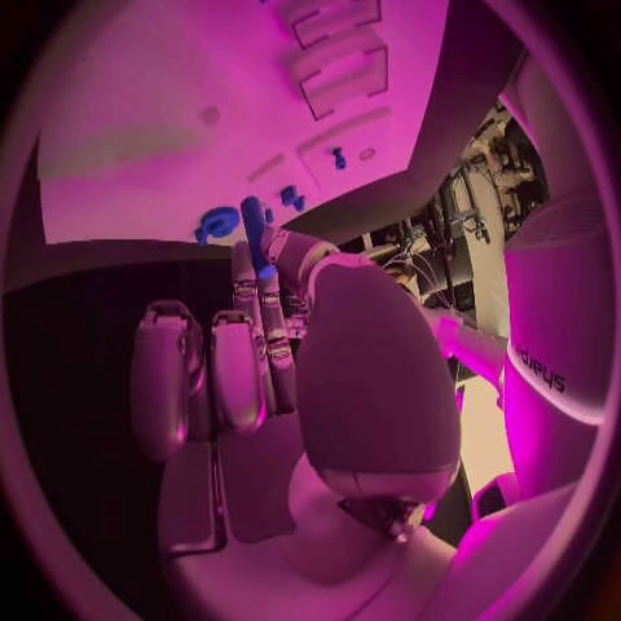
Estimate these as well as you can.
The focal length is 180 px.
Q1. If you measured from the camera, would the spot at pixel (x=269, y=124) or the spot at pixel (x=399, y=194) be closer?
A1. The spot at pixel (x=269, y=124)

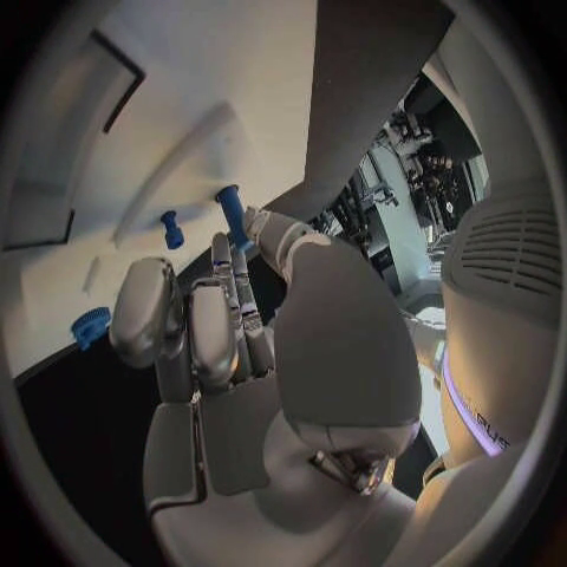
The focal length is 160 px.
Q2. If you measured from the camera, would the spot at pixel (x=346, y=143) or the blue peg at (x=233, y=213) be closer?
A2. The blue peg at (x=233, y=213)

